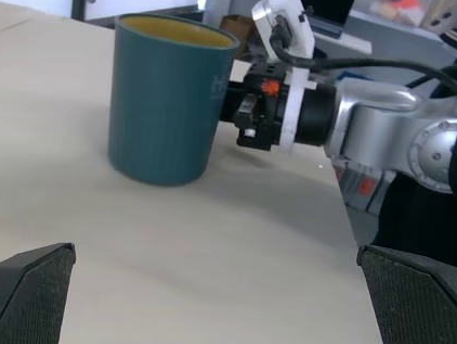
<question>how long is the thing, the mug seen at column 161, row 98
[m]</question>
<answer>0.127 metres, roughly.</answer>
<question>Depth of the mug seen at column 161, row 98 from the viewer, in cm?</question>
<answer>Roughly 27.7 centimetres from the viewpoint.</answer>
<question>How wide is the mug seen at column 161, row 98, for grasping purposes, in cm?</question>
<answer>I'd put it at 7.6 centimetres.</answer>
